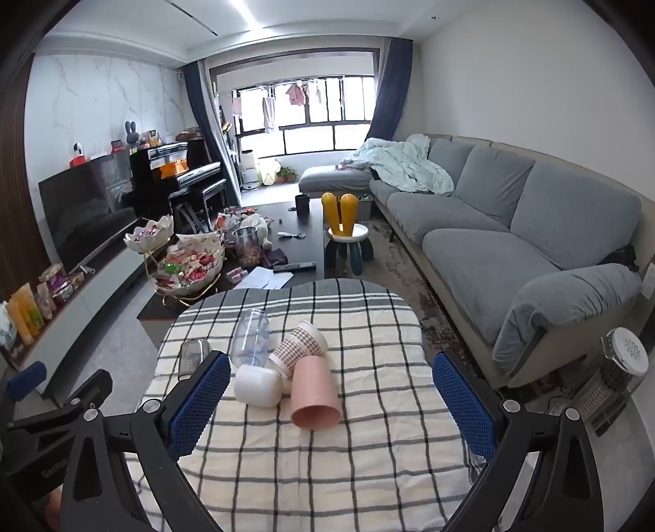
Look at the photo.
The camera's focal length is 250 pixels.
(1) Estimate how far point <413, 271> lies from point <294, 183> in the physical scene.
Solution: Around 3.31 m, point to point.
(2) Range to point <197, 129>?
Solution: Looks like 2.62 m.
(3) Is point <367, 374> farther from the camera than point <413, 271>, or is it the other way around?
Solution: That would be point <413, 271>.
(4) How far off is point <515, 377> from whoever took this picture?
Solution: Point <515, 377> sits about 0.54 m away.
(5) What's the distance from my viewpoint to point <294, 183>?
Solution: I'd say 4.20 m.
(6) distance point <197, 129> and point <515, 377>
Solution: Around 3.90 m, point to point.
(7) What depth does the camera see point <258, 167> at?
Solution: Roughly 4.23 m from the viewpoint.
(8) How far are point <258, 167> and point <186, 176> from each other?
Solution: Somewhere around 2.44 m.
